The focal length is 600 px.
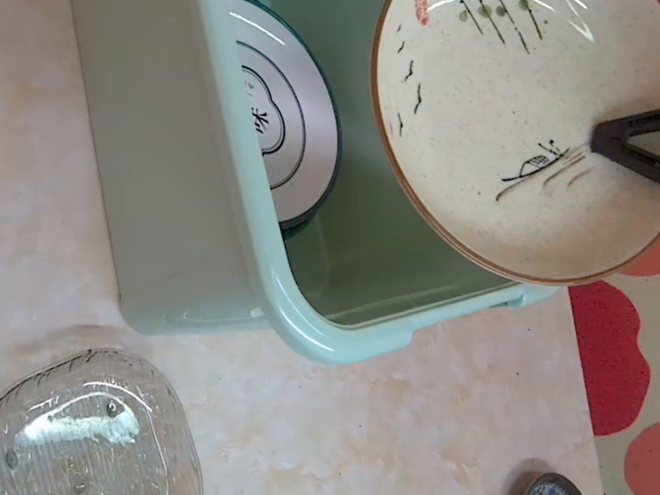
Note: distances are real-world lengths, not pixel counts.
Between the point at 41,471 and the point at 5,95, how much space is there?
0.224 metres

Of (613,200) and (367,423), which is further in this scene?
(367,423)

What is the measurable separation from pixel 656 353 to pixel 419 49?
61.6 centimetres

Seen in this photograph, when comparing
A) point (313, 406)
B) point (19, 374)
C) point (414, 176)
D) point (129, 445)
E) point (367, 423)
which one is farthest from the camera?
point (367, 423)

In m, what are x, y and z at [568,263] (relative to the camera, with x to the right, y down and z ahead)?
(0.113, 0.005, 0.328)

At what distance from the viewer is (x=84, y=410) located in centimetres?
35.6

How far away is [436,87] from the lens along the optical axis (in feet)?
1.081

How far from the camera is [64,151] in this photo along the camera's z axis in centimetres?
37.9

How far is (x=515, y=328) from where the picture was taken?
2.353ft

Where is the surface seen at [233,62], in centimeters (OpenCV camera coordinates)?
(-4.2, -7.4, 24.6)

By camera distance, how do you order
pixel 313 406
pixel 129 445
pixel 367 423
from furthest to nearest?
pixel 367 423 > pixel 313 406 > pixel 129 445

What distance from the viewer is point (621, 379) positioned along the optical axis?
0.829 m

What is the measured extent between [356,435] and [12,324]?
11.62 inches

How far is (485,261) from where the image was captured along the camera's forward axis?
304 millimetres

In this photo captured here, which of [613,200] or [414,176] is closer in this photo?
[414,176]

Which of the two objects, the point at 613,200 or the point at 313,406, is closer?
the point at 613,200

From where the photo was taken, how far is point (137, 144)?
340 mm

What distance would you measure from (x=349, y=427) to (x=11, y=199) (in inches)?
12.57

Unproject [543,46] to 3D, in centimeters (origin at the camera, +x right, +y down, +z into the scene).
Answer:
(11.3, -10.5, 35.2)

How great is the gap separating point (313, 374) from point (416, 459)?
5.22 inches

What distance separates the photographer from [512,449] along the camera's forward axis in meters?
0.665

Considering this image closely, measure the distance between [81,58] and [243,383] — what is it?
0.255 m

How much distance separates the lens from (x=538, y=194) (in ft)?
1.126
